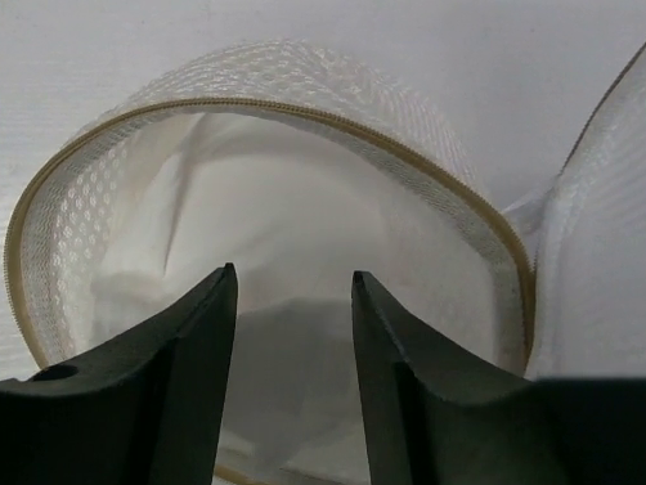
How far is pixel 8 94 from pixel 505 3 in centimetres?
25.8

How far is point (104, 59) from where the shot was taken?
0.735 feet

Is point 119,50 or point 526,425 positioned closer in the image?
point 526,425

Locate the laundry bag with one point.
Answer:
(291, 113)

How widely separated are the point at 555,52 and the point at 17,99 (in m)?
0.280

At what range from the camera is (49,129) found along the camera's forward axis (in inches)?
8.55

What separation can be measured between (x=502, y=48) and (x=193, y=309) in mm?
243

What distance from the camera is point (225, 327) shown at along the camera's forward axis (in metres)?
0.128

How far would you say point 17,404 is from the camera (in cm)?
4.2

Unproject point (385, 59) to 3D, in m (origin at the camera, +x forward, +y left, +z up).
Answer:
(0.258, -0.032, 0.095)

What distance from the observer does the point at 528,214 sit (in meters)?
0.272

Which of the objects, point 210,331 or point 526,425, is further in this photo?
point 210,331

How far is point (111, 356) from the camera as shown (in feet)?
0.273

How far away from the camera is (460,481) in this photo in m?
0.051

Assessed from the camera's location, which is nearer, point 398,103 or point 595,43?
point 398,103

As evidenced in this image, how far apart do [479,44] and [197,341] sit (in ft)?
0.791

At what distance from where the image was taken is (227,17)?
23.9 centimetres

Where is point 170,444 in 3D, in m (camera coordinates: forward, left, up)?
(0.081, 0.024, -0.032)
